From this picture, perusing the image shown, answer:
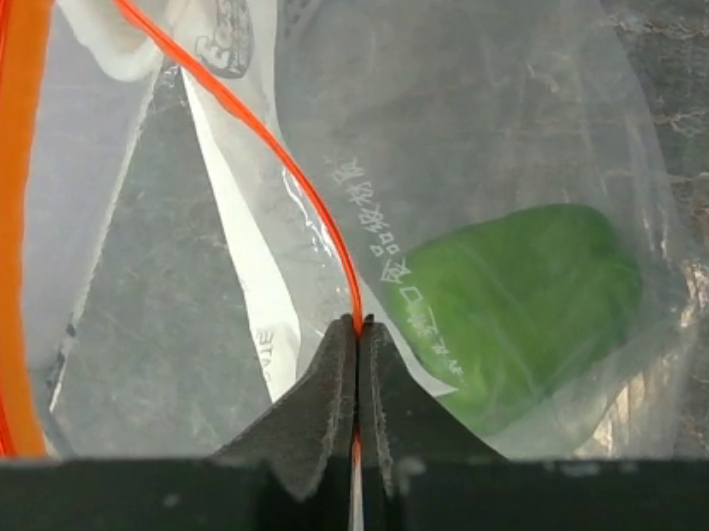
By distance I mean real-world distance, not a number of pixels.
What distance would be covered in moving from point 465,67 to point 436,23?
0.031 m

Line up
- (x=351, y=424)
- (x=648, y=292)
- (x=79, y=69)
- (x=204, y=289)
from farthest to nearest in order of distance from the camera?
(x=79, y=69) → (x=204, y=289) → (x=648, y=292) → (x=351, y=424)

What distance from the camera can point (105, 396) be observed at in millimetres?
515

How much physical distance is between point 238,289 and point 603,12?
25.9 centimetres

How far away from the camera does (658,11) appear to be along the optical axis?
0.856ft

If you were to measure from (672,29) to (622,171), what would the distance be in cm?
5.9

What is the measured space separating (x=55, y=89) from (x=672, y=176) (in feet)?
1.483

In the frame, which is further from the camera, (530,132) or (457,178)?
(457,178)

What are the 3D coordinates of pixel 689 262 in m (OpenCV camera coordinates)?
(0.127, -0.001, 0.250)

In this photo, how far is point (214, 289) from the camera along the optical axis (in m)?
0.436

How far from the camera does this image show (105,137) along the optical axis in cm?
52.7

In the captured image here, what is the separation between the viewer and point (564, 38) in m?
0.288

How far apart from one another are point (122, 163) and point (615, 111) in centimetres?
37.9

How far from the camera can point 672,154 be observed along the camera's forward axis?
0.256m

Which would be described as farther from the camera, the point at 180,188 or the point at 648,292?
the point at 180,188

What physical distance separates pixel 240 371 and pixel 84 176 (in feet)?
0.789

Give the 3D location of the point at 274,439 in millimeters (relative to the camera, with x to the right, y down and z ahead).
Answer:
(-10, 22, 84)

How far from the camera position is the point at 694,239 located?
0.818 ft

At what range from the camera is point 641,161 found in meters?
0.263

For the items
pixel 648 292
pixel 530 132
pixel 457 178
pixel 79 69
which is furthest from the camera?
pixel 79 69

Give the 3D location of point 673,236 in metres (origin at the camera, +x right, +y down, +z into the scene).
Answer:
(0.123, -0.011, 0.254)

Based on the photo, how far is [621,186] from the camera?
0.268 meters

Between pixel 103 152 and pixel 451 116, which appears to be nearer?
pixel 451 116
